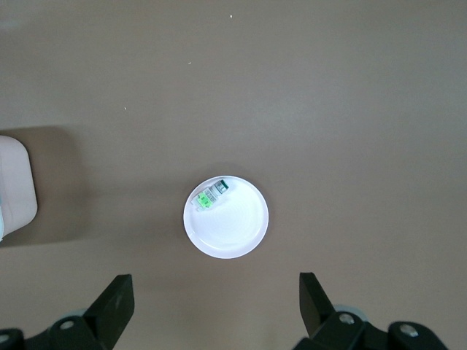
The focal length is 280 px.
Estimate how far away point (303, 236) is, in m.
0.634
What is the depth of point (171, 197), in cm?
62.2
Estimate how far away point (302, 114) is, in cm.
60.4
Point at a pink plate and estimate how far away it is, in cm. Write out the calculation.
Location: (238, 230)
Endpoints: (183, 217), (268, 217)
Size in the image = 268 - 183 = 85 px
Actual size: about 18.6 cm
Depth = focal length * actual size / size in the image = 280 * 18.6 / 85 = 61.3 cm
